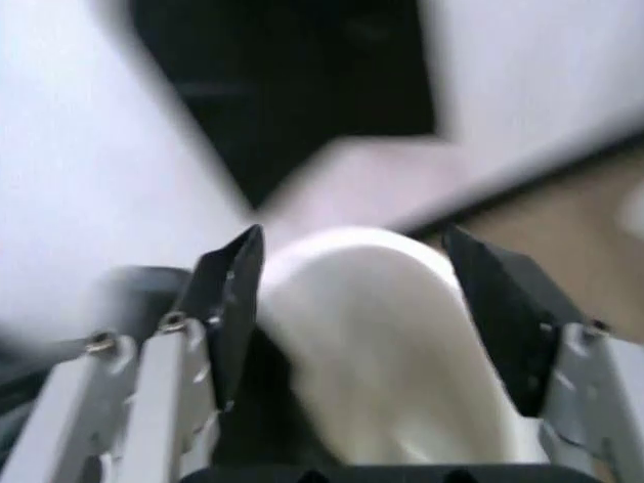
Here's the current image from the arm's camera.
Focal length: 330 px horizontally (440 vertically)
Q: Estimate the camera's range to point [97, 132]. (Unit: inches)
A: About 18.8 in
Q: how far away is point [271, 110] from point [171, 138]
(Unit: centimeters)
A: About 17.8 cm
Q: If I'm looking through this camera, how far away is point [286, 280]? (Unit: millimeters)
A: About 286 mm
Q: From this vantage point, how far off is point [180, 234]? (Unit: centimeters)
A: About 58.3 cm
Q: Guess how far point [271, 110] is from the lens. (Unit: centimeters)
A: About 40.1 cm
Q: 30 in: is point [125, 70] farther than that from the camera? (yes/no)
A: No
